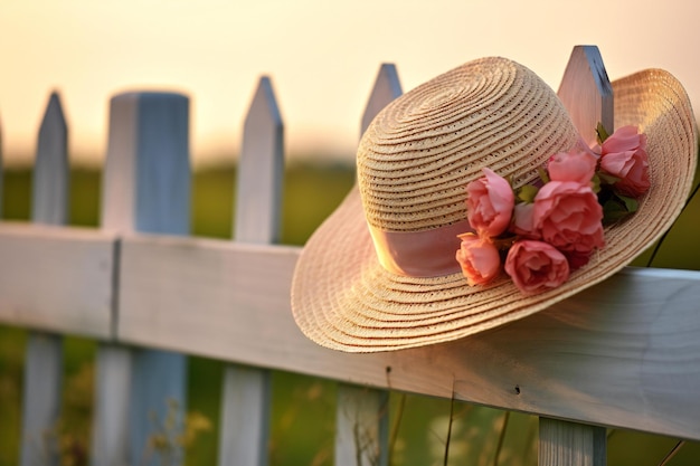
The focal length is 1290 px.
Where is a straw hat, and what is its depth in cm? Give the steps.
Position in the image: (436, 196)
Edge pixels: (292, 303), (681, 88)
Size in pixels = √((681 - 292)² + (303 - 88)²) = 444 px
True size ≈ 40.5 cm
Depth = focal length · true size / size in pixels = 1290 · 40.5 / 444 = 117.7 cm
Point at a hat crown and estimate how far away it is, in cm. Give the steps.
Position in the image: (457, 143)
Edge pixels: (361, 195), (554, 92)
Size in pixels = √((554 - 361)² + (195 - 92)²) = 219 px
True size ≈ 19.6 cm
Depth = focal length · true size / size in pixels = 1290 · 19.6 / 219 = 115.5 cm
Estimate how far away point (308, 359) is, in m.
1.440
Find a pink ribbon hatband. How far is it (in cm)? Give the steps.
Position in the image: (421, 250)
Edge pixels: (377, 253), (459, 247)
Size in pixels = √((459 - 377)² + (253 - 247)²) = 82 px
True size ≈ 7.6 cm
Depth = focal length · true size / size in pixels = 1290 · 7.6 / 82 = 119.6 cm
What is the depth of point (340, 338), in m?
1.223
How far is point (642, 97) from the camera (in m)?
1.260
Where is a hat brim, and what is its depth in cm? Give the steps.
Position in the image: (460, 307)
Edge pixels: (302, 331), (694, 150)
Size in pixels = √((694 - 302)² + (331 - 150)²) = 432 px
True size ≈ 40.1 cm
Depth = focal length · true size / size in pixels = 1290 · 40.1 / 432 = 119.7 cm
